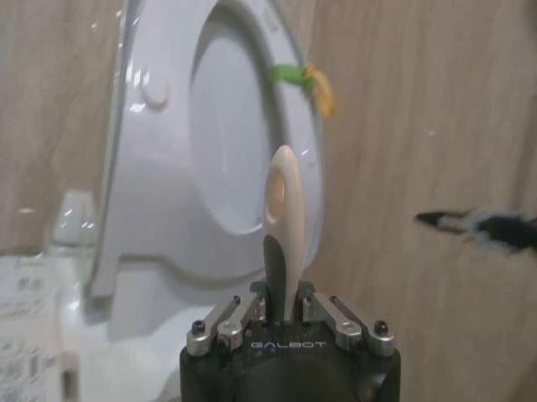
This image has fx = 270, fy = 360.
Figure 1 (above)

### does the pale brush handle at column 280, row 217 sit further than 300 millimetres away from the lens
nope

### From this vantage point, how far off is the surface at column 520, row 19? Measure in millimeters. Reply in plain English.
The depth is 592 millimetres.

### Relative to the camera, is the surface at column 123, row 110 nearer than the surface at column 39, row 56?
yep

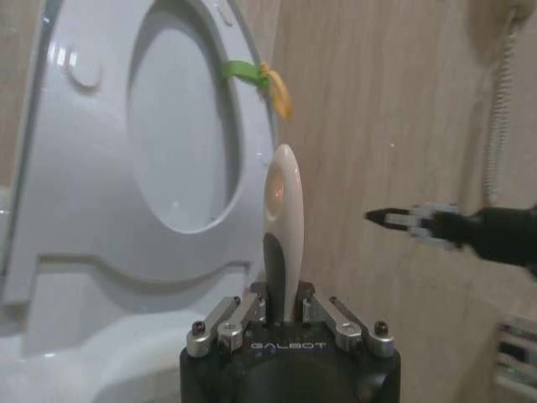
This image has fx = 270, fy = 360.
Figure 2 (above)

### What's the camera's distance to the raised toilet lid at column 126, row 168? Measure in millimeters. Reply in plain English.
The raised toilet lid at column 126, row 168 sits about 330 millimetres away.

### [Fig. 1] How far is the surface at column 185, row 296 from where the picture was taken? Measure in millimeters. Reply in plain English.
Its depth is about 426 millimetres.

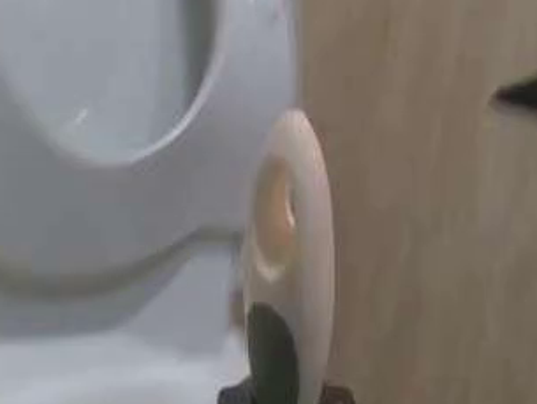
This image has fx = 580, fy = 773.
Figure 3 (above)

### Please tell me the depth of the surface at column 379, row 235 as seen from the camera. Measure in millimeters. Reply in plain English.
790 millimetres, roughly.

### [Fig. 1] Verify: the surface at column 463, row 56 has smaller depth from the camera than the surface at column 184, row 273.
nope

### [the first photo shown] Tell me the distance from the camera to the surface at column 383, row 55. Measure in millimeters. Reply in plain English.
791 millimetres, roughly.

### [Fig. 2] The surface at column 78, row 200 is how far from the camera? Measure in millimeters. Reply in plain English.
Depth: 304 millimetres.

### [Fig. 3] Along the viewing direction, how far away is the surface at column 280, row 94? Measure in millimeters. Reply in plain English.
Its depth is about 502 millimetres.

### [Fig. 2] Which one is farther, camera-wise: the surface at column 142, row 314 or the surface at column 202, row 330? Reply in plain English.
That's the surface at column 142, row 314.

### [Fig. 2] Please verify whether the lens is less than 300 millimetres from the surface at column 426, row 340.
nope

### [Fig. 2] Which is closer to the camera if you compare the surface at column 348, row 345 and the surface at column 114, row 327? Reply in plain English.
The surface at column 348, row 345, it seems.

